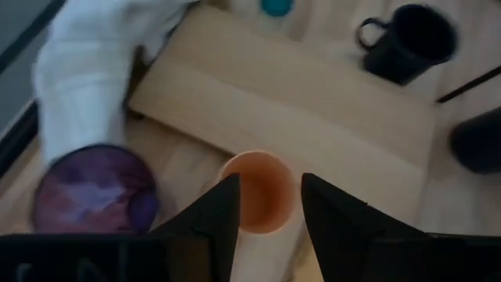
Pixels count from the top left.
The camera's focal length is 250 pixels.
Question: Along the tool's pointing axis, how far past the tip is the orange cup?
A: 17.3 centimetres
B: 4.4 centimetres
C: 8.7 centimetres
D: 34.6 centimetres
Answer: A

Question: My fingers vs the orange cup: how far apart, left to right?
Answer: Left: 0.5 centimetres.

